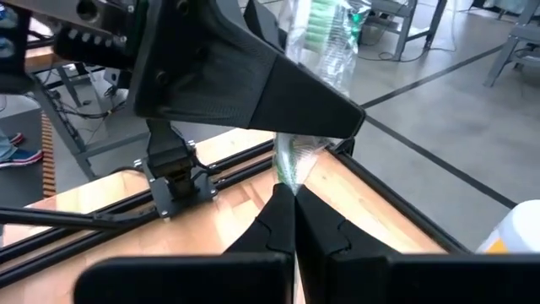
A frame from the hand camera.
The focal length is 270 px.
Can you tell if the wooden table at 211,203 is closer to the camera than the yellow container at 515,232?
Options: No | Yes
No
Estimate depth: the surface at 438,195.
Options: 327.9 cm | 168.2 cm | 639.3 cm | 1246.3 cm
168.2 cm
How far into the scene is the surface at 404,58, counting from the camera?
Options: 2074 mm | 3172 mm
3172 mm
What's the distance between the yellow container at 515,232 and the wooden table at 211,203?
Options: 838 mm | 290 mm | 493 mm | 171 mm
493 mm
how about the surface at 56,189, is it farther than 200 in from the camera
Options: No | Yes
No
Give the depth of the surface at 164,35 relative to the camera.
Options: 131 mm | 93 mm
93 mm
